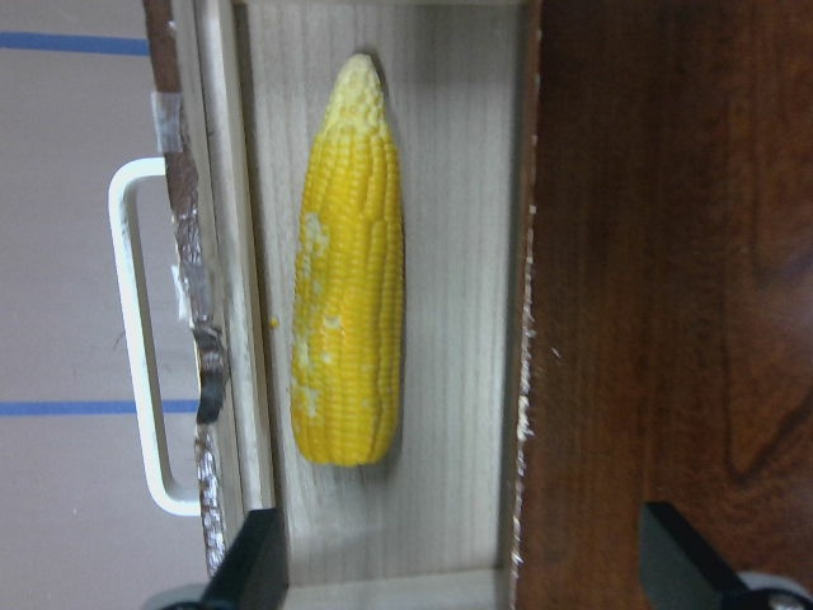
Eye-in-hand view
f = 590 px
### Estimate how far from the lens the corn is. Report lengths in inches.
~9.4 inches.

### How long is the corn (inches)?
~6.8 inches.

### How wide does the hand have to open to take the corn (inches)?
~1.7 inches.

